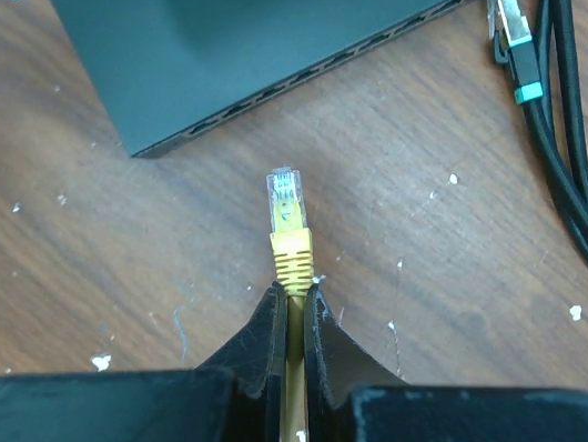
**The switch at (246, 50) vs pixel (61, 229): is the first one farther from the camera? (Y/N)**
N

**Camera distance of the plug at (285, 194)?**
14.6 centimetres

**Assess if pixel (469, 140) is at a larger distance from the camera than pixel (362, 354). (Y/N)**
Y

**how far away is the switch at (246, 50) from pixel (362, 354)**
11.8 centimetres

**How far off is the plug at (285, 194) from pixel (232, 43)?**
6.0 centimetres

